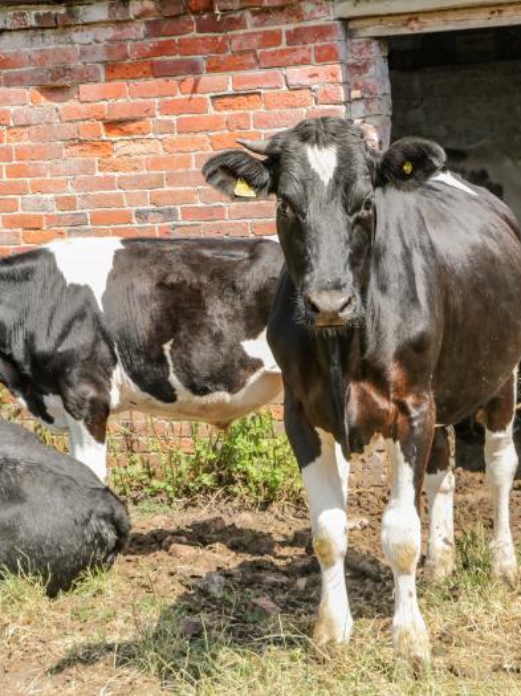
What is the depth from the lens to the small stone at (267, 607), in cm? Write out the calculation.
Edges: (251, 598), (277, 616)
Actual size across the view ≈ 13.8 cm
Size in pixels = sqrt((277 - 251)^2 + (616 - 598)^2) = 32 px
Focal length ≈ 1270 px
Distance = focal length * actual size / size in pixels = 1270 * 13.8 / 32 = 547.7 cm
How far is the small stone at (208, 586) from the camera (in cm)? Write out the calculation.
Edges: (194, 584), (225, 584)
Actual size across the view ≈ 14.4 cm
Size in pixels = 225 - 194 = 31 px
Distance = focal length * actual size / size in pixels = 1270 * 14.4 / 31 = 589.9 cm
